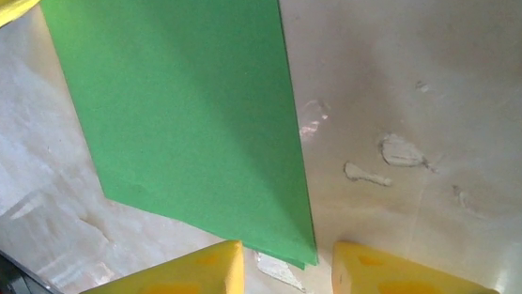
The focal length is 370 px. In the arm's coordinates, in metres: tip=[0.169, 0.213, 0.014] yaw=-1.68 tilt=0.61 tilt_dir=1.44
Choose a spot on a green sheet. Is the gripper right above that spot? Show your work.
Green sheet: pixel (161, 12)
Where the gripper would land: (302, 244)
Gap right in the picture ≈ -0.043 m
Gap up in the picture ≈ 0.057 m
Picture right, in the arm's axes = (cos(yaw), sin(yaw)) = (cos(-1.68), sin(-1.68)) = (-0.109, -0.994)
Picture up, in the arm's axes = (-sin(yaw), cos(yaw)) = (0.994, -0.109)
Move = gap right * picture right + gap up * picture up = -0.043 * (-0.109, -0.994) + 0.057 * (0.994, -0.109) = (0.061, 0.037) m
Target = tip + move = (0.169, 0.213) + (0.061, 0.037) = (0.230, 0.250) m
Length of the move = sqrt(0.061^2 + 0.037^2) = 0.071 m
Lined up (within 0.02 m)? 0.071 >= 0.02, so no
